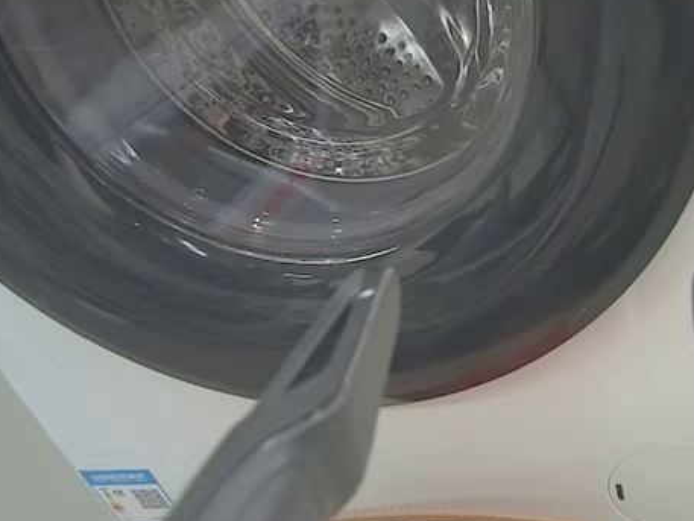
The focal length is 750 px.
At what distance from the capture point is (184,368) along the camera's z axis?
53.2cm

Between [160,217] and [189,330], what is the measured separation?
0.236 ft

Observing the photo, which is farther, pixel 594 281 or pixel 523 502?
pixel 523 502

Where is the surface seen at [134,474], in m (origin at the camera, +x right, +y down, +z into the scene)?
(-0.159, 0.168, 0.657)

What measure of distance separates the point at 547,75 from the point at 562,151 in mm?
41

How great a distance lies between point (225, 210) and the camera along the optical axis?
0.509 metres

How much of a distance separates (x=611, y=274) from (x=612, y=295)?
0.054 ft

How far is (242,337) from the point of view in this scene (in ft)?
1.671

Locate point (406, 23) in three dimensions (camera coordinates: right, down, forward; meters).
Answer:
(0.034, -0.135, 0.440)

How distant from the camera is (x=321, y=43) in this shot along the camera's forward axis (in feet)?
1.528

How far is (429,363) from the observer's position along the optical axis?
47.5cm

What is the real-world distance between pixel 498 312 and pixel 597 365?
0.086 m

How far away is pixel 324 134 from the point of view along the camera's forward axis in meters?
0.486

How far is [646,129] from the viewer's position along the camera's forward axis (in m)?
0.366

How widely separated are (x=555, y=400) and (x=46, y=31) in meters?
0.377

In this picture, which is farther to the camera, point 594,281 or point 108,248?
point 108,248

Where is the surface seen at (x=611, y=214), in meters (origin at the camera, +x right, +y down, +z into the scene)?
(0.142, -0.025, 0.394)

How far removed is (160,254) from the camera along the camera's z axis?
51.9 centimetres

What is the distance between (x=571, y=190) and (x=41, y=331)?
0.386 metres

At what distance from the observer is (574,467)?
1.729 ft
